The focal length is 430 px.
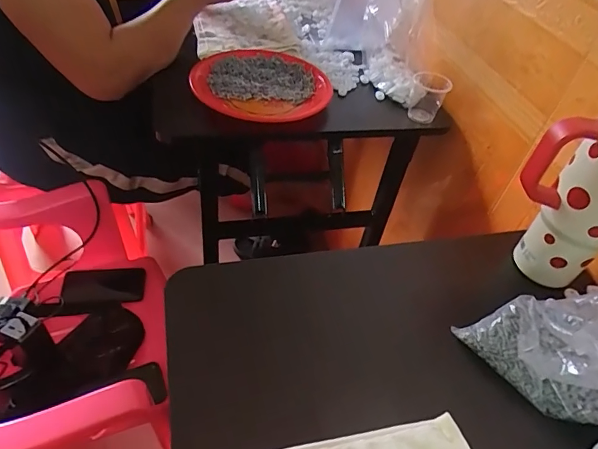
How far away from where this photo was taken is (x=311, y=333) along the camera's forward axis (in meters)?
0.52

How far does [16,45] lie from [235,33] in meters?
0.41

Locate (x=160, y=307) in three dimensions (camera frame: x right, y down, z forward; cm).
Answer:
(-29.3, 17.5, 91.9)

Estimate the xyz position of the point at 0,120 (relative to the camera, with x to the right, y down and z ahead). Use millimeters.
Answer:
(-555, -192, 807)

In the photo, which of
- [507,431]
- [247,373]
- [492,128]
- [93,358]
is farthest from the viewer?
[93,358]

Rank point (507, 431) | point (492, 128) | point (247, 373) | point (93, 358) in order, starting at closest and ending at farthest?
point (507, 431), point (247, 373), point (492, 128), point (93, 358)

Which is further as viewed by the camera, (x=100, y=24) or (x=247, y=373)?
(x=100, y=24)

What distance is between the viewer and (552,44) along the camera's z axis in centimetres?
58.6

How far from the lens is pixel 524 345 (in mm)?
384

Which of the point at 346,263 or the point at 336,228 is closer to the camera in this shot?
the point at 346,263

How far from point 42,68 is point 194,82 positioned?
0.778ft

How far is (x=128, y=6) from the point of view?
1246 millimetres

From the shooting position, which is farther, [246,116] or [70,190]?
[70,190]

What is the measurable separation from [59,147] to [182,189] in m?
0.28

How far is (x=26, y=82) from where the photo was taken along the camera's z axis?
2.373 ft

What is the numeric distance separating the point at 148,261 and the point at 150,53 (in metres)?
0.46

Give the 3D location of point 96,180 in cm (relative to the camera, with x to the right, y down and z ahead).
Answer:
(-42.9, -9.3, 91.9)

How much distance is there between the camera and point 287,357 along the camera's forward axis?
1.719 ft

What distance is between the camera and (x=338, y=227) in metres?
0.92

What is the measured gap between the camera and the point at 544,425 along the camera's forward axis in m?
0.40

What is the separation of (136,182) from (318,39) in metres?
0.51

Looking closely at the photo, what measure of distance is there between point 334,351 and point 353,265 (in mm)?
118

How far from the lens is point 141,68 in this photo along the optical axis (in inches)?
29.13
